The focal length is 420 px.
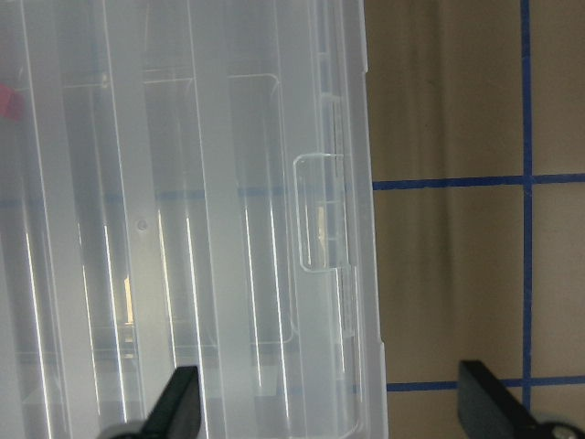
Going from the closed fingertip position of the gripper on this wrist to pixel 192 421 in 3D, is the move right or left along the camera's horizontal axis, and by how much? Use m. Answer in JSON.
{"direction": "left", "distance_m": 0.045}

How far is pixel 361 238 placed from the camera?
296 mm

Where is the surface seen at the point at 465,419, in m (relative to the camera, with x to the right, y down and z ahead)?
(0.056, 0.065, 0.139)

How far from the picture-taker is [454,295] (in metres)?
0.489

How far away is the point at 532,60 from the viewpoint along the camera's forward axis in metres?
0.464

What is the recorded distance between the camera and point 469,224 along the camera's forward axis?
48.1 cm

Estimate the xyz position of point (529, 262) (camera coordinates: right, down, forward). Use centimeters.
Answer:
(27.0, 4.7, 48.4)

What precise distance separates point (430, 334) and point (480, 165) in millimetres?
201

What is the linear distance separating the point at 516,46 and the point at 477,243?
221 millimetres

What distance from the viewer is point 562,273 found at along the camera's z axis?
48.5cm

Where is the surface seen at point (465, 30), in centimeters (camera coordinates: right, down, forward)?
(18.7, -20.7, 46.1)

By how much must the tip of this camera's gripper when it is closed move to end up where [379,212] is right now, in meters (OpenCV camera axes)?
(0.085, -0.067, 0.320)

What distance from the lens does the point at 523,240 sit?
0.482 metres

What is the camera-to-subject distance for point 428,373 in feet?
1.636

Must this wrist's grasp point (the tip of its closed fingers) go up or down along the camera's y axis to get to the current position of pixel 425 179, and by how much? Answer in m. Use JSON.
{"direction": "up", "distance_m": 0.104}

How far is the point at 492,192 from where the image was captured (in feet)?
1.565

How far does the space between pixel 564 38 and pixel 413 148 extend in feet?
0.662

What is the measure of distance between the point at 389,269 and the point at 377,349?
7.82 inches

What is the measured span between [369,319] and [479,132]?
0.286 meters

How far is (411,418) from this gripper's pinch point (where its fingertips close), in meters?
0.408

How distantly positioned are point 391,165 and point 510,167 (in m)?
0.133

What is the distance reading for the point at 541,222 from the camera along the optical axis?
48.0cm
